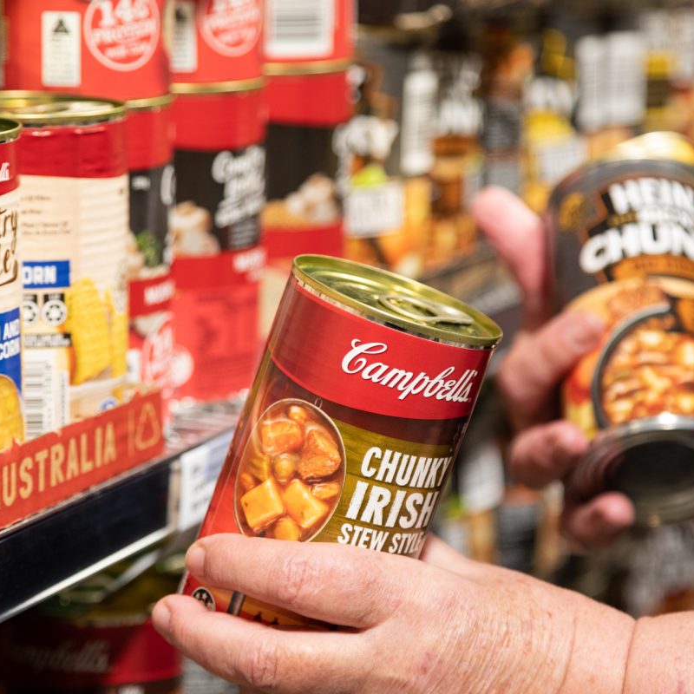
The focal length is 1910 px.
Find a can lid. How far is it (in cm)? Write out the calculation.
Location: (397, 301)
Opposite edges: (293, 264), (499, 338)
Apparent size = √((499 - 293)² + (338 - 264)²) = 219 px
Actual size ≈ 6.6 cm
Distance = focal length × actual size / apparent size = 1910 × 6.6 / 219 = 57.6 cm
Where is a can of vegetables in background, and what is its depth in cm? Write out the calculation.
Location: (652, 333)
Opposite edges: (627, 142), (677, 520)
Apparent size = √((677 - 627)² + (520 - 142)²) = 381 px
Actual size ≈ 14.0 cm
Distance = focal length × actual size / apparent size = 1910 × 14.0 / 381 = 70.2 cm
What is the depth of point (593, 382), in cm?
69.7
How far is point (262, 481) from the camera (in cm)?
56.1
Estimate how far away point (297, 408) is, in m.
0.552
